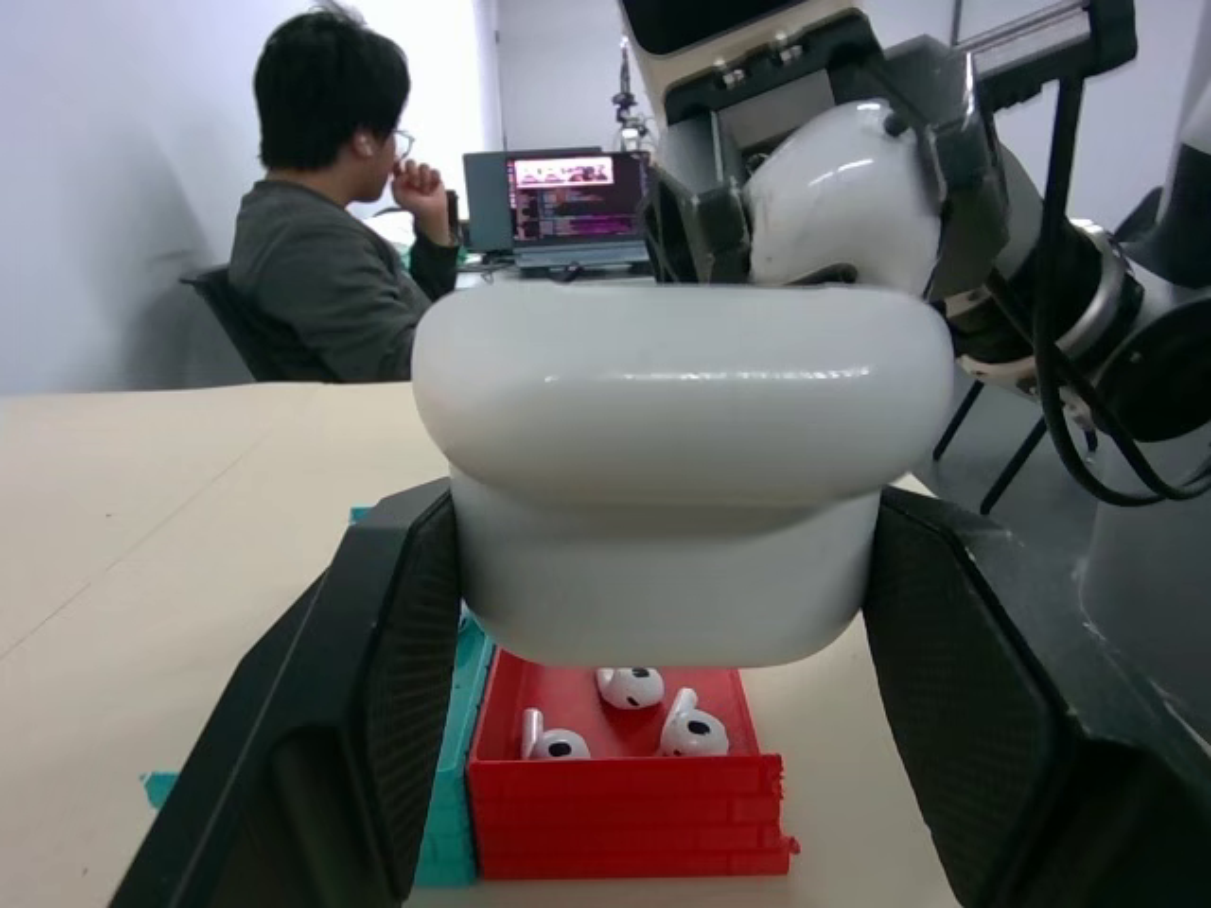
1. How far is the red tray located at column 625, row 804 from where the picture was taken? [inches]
about 7.0in
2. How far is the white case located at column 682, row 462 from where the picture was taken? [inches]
about 2.9in
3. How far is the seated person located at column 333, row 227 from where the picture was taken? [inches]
about 38.1in
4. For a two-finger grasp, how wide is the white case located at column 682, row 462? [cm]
about 5.0cm
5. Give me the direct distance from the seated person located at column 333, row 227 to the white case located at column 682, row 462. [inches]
about 39.6in
